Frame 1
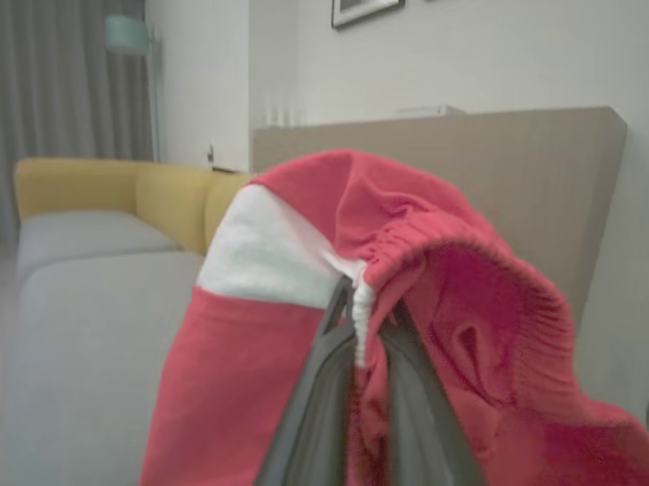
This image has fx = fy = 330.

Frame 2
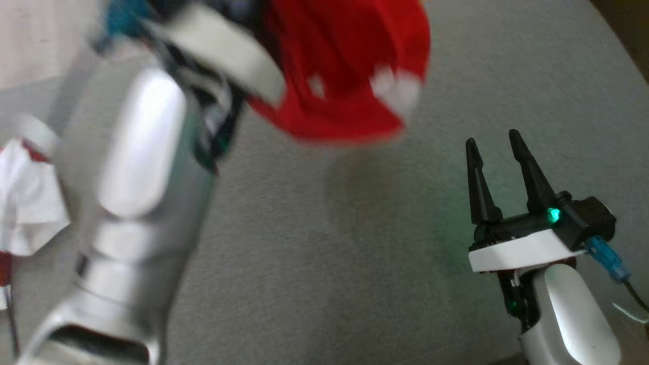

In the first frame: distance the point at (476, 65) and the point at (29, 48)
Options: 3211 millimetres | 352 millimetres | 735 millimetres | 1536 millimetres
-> 3211 millimetres
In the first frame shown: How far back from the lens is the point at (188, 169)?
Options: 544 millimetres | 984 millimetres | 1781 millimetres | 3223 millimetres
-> 1781 millimetres
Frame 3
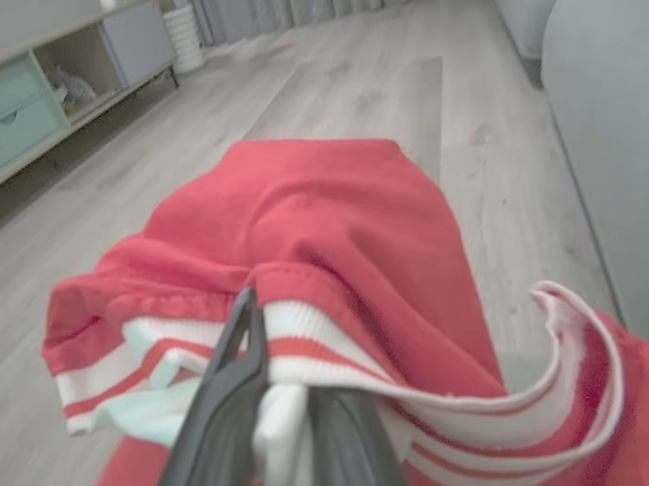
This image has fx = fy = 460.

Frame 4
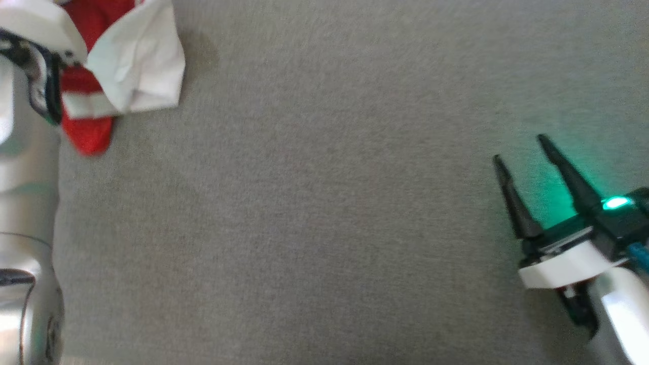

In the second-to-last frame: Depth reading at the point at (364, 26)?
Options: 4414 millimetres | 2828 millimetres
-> 2828 millimetres
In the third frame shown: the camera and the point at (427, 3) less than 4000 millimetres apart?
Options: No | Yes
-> Yes
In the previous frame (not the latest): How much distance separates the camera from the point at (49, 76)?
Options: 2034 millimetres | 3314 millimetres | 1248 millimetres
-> 2034 millimetres
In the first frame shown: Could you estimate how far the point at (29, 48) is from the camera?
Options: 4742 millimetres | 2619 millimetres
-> 2619 millimetres
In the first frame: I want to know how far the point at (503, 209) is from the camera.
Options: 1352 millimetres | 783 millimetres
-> 783 millimetres
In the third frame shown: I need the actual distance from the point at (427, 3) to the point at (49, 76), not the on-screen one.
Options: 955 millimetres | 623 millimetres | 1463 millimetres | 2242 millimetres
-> 2242 millimetres
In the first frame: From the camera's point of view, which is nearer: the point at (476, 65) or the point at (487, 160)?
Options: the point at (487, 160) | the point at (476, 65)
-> the point at (487, 160)
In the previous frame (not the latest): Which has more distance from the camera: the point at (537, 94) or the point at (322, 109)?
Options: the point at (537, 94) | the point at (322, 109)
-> the point at (322, 109)
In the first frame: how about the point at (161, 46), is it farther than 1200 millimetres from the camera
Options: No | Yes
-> Yes
